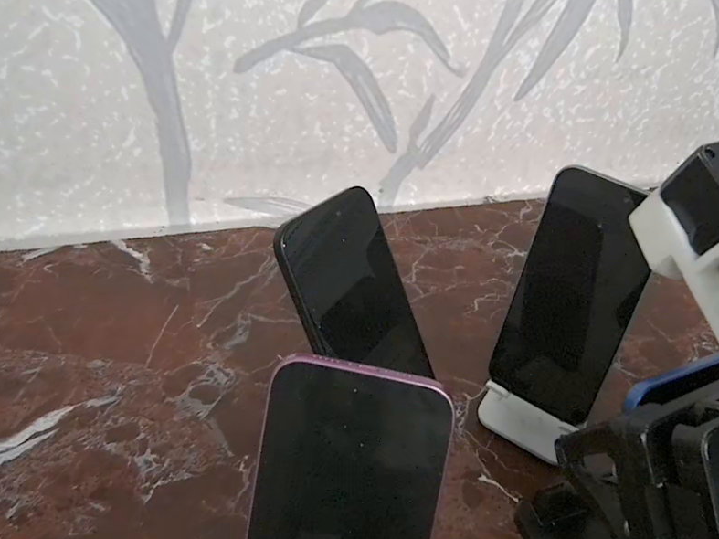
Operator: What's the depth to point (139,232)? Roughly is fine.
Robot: Point (139,232) sits about 56 centimeters away.
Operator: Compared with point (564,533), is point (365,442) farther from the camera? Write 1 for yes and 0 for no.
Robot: 0
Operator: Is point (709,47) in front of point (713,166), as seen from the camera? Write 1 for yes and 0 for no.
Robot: 0
